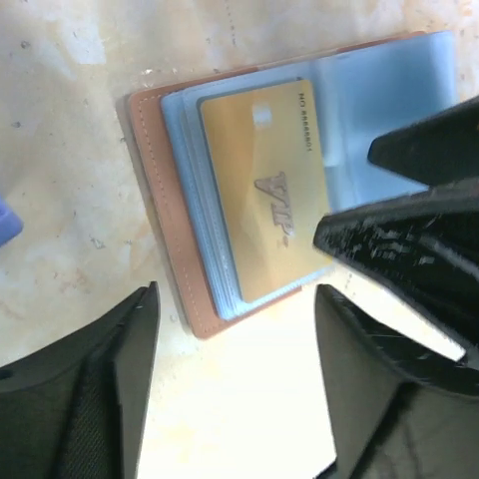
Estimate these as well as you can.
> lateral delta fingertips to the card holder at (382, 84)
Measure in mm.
right by 66 mm
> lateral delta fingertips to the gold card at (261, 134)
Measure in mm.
right by 11 mm
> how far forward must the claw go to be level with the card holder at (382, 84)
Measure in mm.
95 mm
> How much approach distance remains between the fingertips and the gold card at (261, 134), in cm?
6.5 cm
